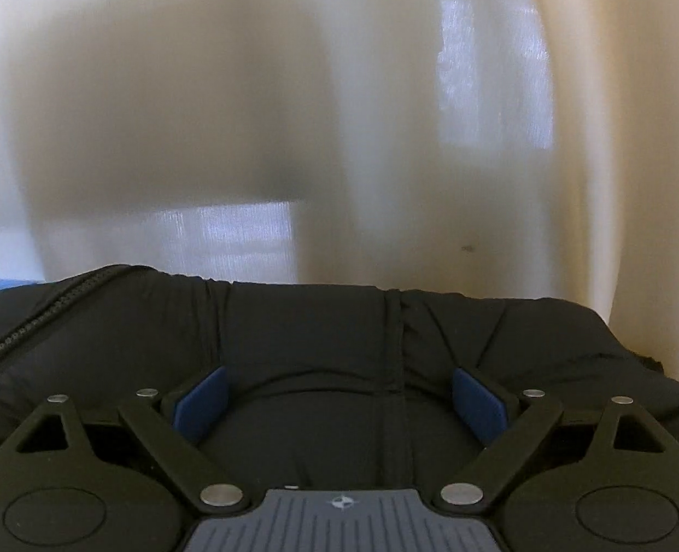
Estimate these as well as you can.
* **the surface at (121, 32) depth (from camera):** 25 cm
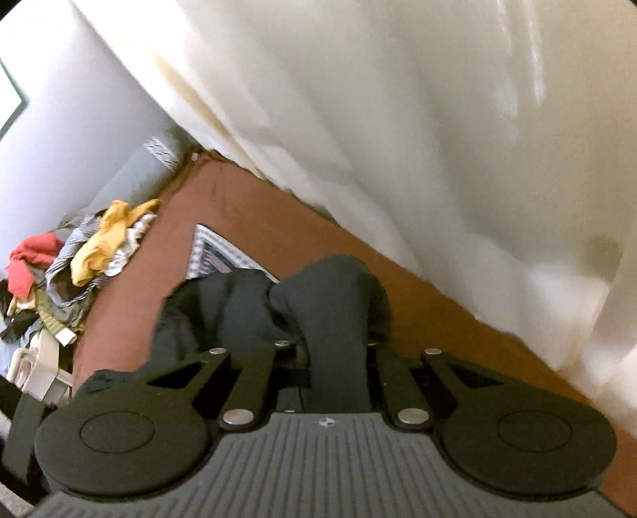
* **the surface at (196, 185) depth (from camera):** 65 cm
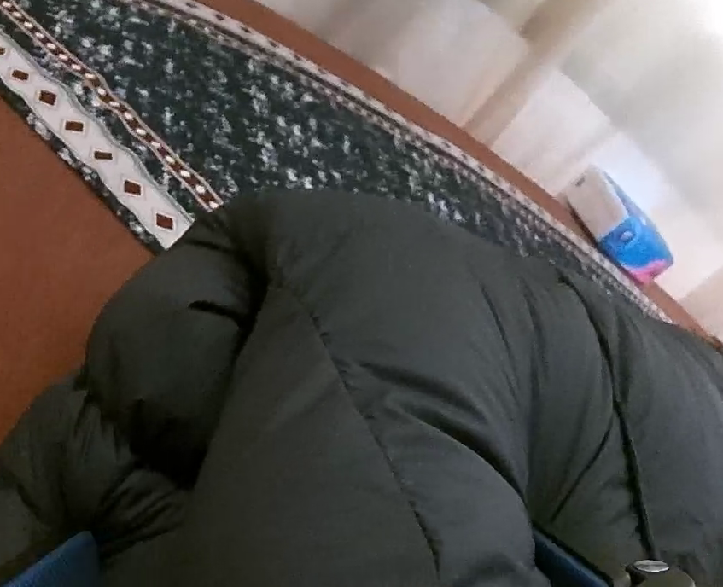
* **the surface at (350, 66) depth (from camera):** 50 cm
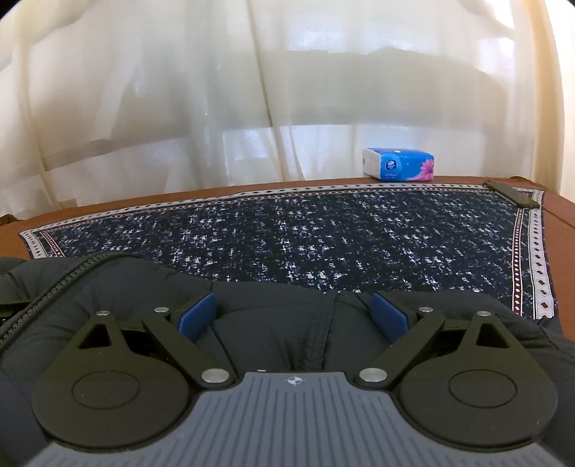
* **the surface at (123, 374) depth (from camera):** 5 cm
